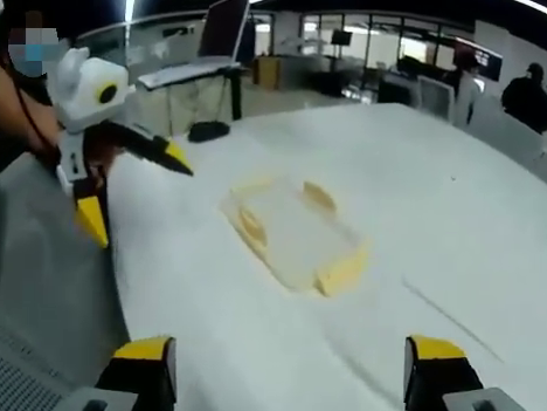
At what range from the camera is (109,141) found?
0.24 meters

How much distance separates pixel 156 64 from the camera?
4.27m

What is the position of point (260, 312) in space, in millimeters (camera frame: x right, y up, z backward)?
(-13, -94, -206)

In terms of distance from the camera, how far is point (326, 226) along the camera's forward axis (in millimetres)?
297

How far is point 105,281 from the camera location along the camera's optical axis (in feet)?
0.74

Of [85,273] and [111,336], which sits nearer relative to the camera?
[111,336]

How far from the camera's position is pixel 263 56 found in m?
4.48

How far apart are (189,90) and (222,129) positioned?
50.6 centimetres

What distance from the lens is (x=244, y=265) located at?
0.819 feet

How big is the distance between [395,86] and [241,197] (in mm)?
3725

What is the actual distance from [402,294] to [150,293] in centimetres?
25.5

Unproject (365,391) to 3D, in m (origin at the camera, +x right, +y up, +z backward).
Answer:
(0.069, -0.143, -0.142)

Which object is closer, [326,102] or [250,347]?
[250,347]

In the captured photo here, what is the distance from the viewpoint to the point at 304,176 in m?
0.40

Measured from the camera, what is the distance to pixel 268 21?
14.901 feet

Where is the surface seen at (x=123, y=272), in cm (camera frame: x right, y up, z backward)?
(-17.0, -7.1, -23.4)

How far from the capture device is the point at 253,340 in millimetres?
183

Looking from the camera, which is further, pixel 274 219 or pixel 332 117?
pixel 332 117

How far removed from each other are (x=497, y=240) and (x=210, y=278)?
0.42 metres

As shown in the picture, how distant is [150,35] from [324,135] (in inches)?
223.32

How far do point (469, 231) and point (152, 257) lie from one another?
437 millimetres

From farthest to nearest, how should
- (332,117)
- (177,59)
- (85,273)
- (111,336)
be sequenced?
(177,59) → (332,117) → (85,273) → (111,336)

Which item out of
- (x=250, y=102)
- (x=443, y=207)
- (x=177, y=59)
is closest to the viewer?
(x=443, y=207)
